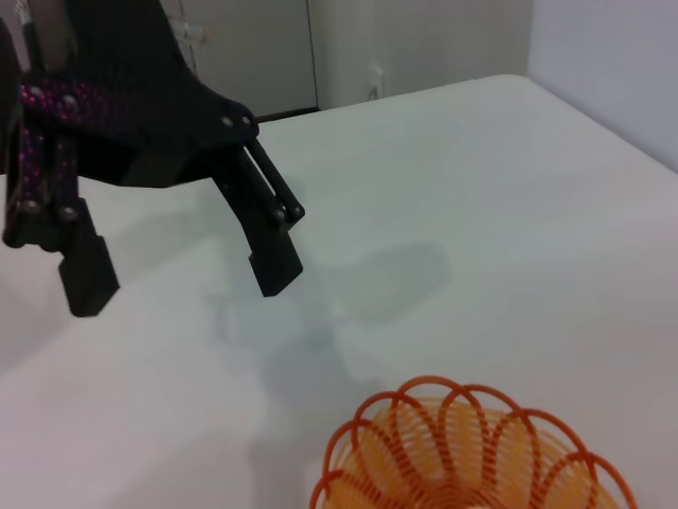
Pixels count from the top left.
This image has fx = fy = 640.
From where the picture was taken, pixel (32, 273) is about 19 inches away.
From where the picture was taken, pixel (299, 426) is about 15 inches away.
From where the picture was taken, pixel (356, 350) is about 16 inches away.
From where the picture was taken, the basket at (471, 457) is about 12 inches away.
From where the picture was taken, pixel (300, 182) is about 23 inches away.
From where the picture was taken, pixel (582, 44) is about 25 inches away.
